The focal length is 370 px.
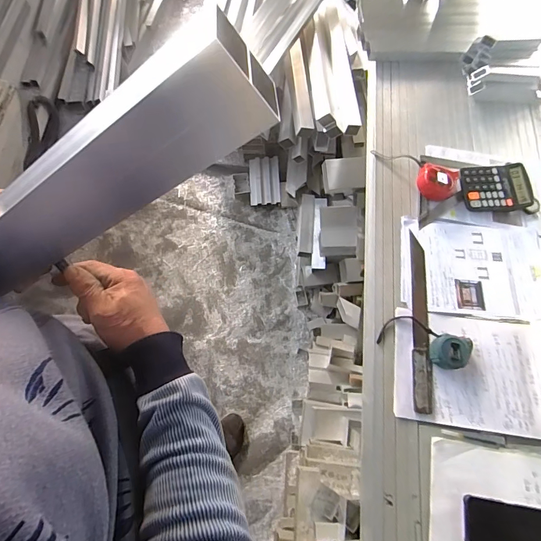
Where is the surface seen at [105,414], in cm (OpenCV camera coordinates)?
(-14.6, 12.6, 31.8)

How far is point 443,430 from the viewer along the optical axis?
0.691 m

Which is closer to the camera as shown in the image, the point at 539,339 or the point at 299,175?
the point at 539,339

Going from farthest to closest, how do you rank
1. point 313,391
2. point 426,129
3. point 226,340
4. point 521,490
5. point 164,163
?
point 226,340, point 313,391, point 426,129, point 521,490, point 164,163

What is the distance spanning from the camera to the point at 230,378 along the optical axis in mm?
1271

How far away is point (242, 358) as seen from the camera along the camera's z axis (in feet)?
4.251

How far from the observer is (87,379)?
33.3 cm

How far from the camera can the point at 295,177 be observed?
1.336 metres

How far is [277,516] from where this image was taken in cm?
113.7

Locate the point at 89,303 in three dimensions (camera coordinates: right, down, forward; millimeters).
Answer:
(-181, 33, 358)

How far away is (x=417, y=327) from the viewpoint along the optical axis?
0.745 metres

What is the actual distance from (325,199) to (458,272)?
2.137 feet

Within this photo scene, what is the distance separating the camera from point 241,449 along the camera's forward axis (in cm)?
119.7

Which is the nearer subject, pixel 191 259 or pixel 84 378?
pixel 84 378

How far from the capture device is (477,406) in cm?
70.5

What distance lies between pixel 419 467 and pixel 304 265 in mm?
807

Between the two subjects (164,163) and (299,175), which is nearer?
(164,163)

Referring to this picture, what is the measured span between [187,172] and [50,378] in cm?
17.7

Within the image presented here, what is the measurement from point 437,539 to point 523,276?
532mm

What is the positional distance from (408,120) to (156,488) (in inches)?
37.20

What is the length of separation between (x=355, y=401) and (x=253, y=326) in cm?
43.4

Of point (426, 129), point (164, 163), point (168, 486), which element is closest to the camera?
point (164, 163)

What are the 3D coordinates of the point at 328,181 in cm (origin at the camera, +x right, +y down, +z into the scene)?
(18.0, -28.2, 115.5)
